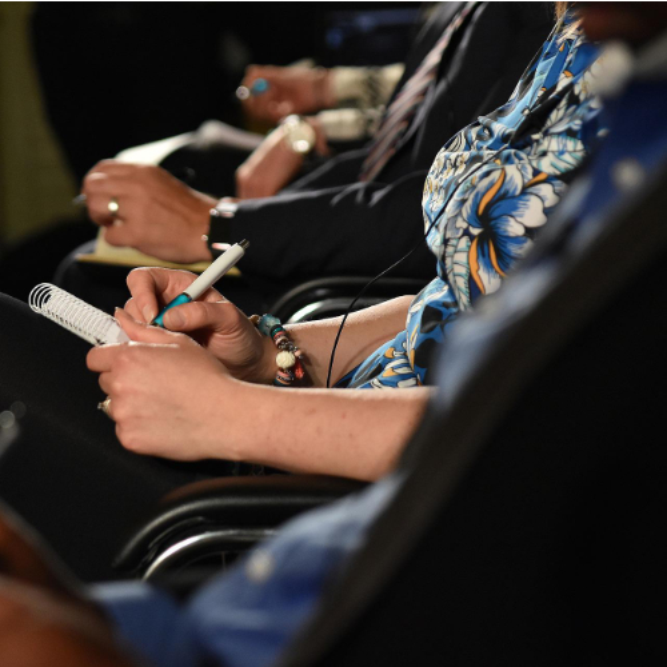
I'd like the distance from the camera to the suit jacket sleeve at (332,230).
about 5.6 feet
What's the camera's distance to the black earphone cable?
about 4.2 feet
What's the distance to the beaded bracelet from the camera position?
about 4.6 feet
